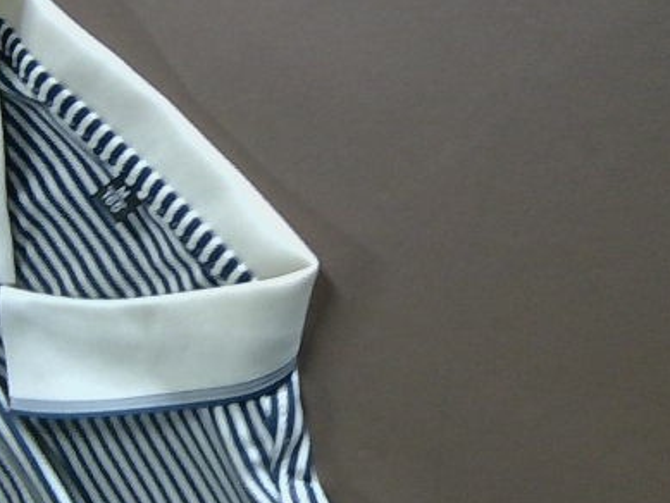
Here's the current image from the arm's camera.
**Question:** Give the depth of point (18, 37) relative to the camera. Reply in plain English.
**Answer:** Roughly 28.9 centimetres.

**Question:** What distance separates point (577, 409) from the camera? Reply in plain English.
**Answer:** Point (577, 409) sits about 25.7 centimetres away.

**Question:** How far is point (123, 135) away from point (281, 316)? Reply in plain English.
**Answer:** roughly 8.8 centimetres

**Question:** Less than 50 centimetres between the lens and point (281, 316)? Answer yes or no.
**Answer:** Yes.

